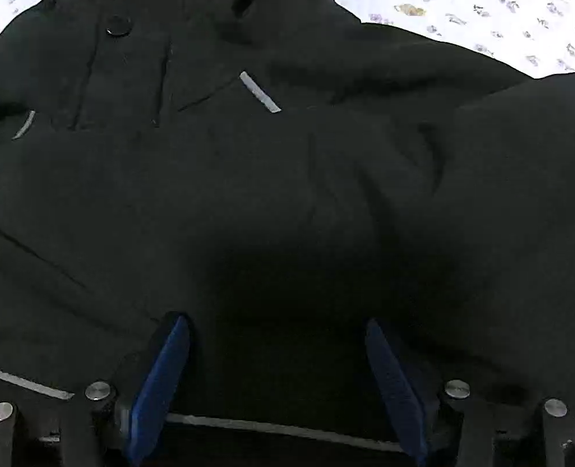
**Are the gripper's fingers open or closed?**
The gripper is open, with a wide gap between its two fingers.

**The spot @ <257, 170> — depth? [meters]**
0.129 metres.

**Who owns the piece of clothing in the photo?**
The photo doesn't show who owns it, so I can't tell.

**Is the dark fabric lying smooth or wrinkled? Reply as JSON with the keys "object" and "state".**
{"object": "dark fabric", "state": "wrinkled"}

